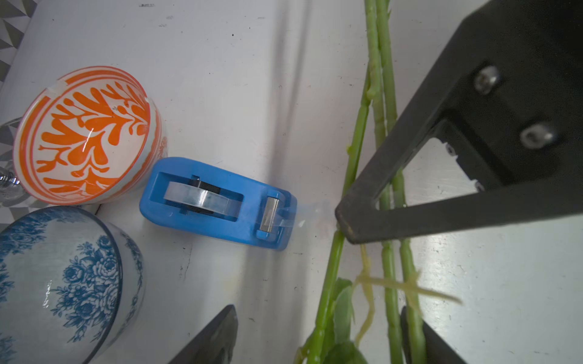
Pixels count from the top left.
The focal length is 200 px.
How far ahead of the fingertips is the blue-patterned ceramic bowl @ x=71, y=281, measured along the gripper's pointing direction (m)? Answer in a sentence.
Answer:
For the fingertips to be even with the blue-patterned ceramic bowl @ x=71, y=281, the arm must advance 0.064 meters.
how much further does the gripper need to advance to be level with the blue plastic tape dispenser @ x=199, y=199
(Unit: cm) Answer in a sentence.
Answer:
To be level with the blue plastic tape dispenser @ x=199, y=199, the gripper must still advance 7.4 centimeters.
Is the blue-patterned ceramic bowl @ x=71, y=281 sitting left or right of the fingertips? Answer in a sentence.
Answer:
Aligning the TCP with the blue-patterned ceramic bowl @ x=71, y=281 requires a shift to the left.
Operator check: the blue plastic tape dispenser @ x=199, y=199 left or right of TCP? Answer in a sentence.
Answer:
To bring the tool in line with the blue plastic tape dispenser @ x=199, y=199, nudge it left.
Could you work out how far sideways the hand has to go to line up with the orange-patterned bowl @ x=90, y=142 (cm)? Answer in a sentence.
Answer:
Measured left/right from the fingertips, the orange-patterned bowl @ x=90, y=142 sits 21.1 centimeters left.
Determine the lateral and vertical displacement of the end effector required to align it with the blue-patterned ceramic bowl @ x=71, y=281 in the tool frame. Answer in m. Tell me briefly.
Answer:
Move 0.206 meters left and 0.053 meters down.
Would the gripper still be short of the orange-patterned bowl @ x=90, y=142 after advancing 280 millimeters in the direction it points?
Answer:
no
